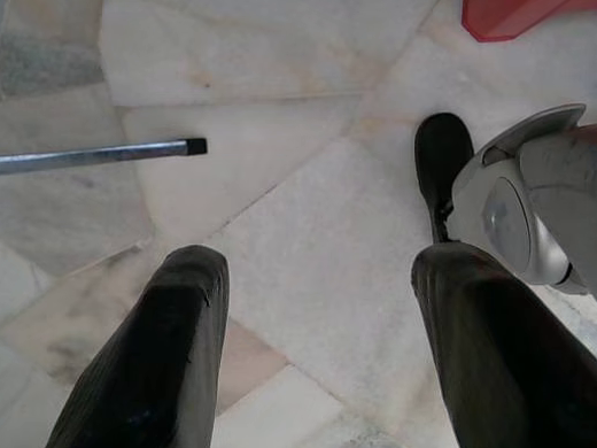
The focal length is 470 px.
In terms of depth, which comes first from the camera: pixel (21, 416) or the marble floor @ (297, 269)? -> The nearer one is the marble floor @ (297, 269).
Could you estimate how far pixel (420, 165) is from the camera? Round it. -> Estimated at 60 cm.
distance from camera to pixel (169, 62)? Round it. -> 63 cm, roughly.
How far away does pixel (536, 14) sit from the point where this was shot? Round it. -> 46 cm, roughly.
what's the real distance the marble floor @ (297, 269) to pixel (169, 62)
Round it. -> Around 33 cm, point to point.
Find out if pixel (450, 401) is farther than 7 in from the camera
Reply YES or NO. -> NO
